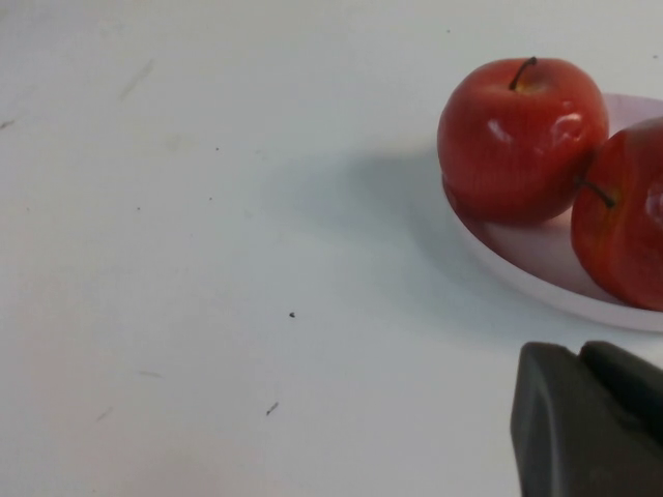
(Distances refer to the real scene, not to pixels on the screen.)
(1) I'd like to know the distance between the spot at (218, 282) and the spot at (469, 198).
Solution: ~5.1 inches
(2) Depth estimate for the spot at (469, 275), please.
Solution: ~12.1 inches
(3) Compare the depth of the spot at (340, 410) and the spot at (218, 282); which is closer to the camera?
Solution: The spot at (340, 410)
